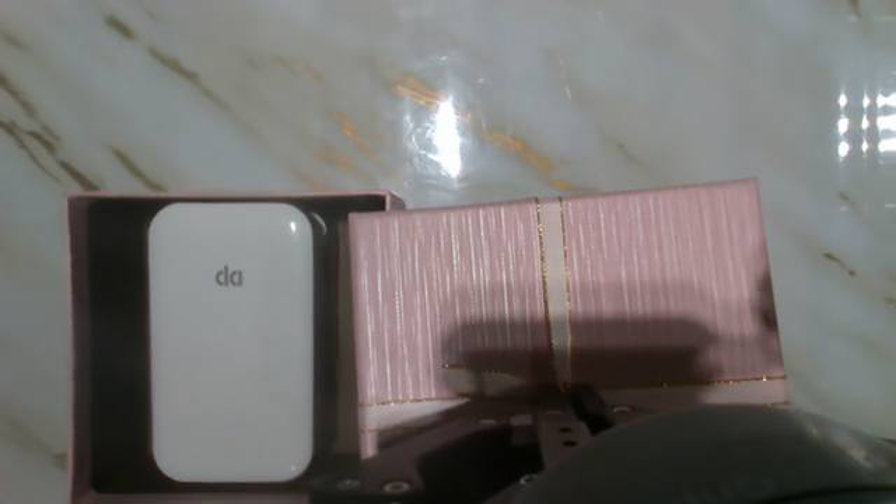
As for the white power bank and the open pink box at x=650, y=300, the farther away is the white power bank.
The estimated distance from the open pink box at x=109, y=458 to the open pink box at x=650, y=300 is 272 mm.
